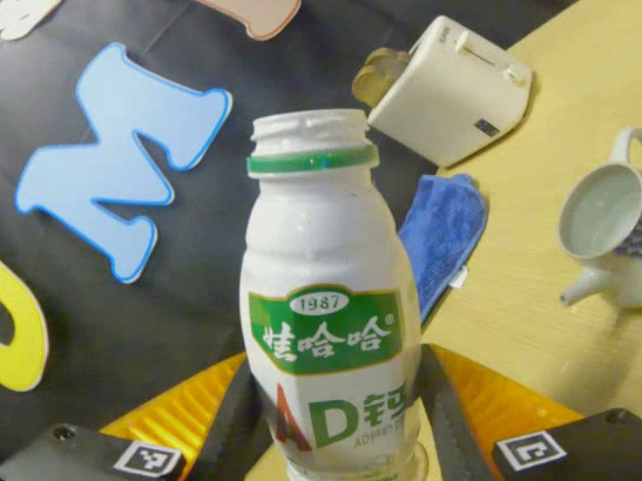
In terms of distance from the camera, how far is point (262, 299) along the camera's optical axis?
4.13 inches

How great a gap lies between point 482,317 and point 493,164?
0.256 m

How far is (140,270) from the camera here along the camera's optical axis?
1.881 ft

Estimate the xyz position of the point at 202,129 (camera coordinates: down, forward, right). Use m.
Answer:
(-0.206, 0.581, -0.201)

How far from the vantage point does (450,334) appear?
1.178ft

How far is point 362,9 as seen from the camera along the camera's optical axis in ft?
2.056

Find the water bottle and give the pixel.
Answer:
[330, 312]

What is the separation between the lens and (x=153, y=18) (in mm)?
573

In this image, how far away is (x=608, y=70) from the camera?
0.273 meters

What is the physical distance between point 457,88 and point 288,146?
406 millimetres

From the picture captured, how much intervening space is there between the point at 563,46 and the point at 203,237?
65.7 cm

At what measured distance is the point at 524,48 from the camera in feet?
1.752

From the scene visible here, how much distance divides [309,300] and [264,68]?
2.052ft

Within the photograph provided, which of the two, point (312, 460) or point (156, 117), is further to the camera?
point (156, 117)

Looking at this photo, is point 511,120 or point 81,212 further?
point 81,212

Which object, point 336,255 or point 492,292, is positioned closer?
point 336,255

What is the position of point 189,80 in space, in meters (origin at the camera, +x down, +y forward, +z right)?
(-0.316, 0.582, -0.239)

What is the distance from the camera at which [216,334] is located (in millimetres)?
589
